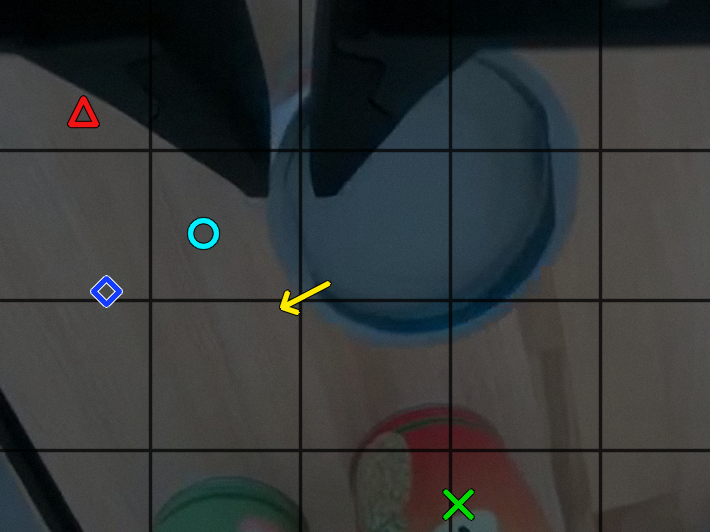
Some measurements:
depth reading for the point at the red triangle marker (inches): 7
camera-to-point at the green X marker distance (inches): 7
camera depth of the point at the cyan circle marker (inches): 8
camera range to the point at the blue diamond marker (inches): 8
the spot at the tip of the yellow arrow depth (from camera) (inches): 8
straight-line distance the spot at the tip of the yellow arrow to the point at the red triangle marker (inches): 4
